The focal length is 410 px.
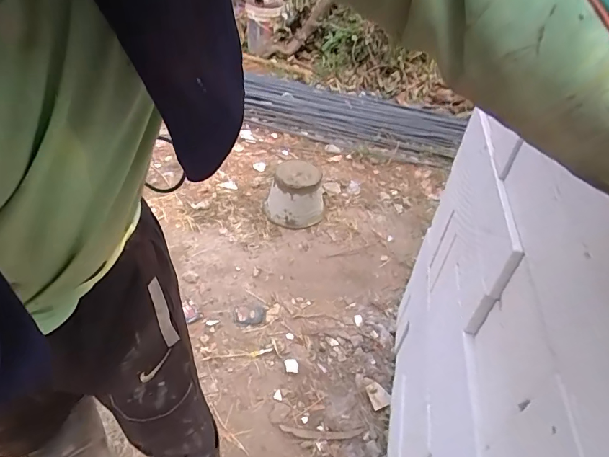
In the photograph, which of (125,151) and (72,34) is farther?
(125,151)

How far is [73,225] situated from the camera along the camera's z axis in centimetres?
32.5

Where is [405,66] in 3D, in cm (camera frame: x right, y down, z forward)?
(56.6, -91.6, 238.5)

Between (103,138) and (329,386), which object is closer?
(103,138)

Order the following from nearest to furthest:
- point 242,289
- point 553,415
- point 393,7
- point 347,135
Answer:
1. point 393,7
2. point 553,415
3. point 242,289
4. point 347,135

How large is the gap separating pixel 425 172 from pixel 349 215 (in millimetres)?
462

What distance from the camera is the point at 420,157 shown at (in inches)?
81.27

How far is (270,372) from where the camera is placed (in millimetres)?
1272

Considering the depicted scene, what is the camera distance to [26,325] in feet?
0.76

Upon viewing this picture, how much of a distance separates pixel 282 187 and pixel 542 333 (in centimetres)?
121.5

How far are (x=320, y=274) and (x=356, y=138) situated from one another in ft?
2.92

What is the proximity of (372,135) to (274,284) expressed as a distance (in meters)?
1.06

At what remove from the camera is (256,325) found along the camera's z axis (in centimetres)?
139.4

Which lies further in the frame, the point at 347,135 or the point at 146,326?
the point at 347,135

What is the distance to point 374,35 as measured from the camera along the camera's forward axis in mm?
2477

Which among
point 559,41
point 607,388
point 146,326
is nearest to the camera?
point 559,41

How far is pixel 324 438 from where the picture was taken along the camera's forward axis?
44.59 inches

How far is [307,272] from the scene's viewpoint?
159.0 centimetres

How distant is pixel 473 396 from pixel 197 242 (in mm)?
1182

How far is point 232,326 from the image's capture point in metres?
1.38

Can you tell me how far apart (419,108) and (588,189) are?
2015 mm

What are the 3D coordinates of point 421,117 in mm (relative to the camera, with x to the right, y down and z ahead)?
(634, -601, 2298)

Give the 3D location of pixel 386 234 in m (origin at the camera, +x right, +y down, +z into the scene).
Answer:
(0.336, 0.026, 1.735)
